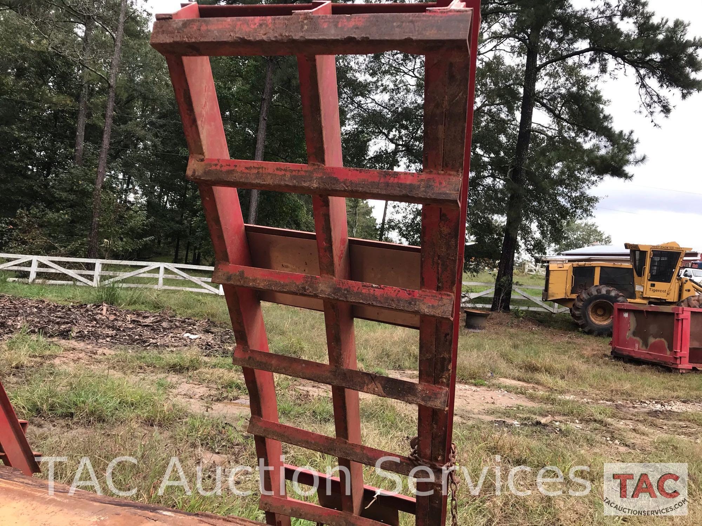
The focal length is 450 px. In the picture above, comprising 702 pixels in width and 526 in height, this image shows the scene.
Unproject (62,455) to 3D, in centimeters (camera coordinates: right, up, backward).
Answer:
(-196, -131, -302)

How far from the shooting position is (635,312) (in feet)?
29.0

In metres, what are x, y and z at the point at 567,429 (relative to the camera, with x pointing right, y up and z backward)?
(2.32, -1.79, -4.78)

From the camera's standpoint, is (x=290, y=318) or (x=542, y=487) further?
(x=290, y=318)

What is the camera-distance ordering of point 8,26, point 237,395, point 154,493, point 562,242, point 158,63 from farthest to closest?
point 158,63, point 8,26, point 562,242, point 237,395, point 154,493

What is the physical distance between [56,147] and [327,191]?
2772cm

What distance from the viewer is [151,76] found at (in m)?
25.5

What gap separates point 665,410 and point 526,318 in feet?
32.6

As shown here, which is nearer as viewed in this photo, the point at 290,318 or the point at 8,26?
the point at 290,318

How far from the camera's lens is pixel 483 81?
643 inches

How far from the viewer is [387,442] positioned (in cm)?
378

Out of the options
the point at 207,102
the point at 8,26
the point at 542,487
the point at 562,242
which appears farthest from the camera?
the point at 8,26

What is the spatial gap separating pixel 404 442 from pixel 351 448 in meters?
2.48

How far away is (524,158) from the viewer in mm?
15969

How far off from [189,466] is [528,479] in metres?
2.57

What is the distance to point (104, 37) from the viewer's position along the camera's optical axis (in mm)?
20125

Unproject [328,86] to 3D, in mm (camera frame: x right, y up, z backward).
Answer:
(-69, 542, -1368)

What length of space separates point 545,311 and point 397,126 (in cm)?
920

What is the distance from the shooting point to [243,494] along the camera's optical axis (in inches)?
113

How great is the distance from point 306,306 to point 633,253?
13.9 metres

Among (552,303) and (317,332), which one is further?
(552,303)

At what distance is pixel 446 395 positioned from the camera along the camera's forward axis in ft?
4.84

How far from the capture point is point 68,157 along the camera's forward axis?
2342 cm
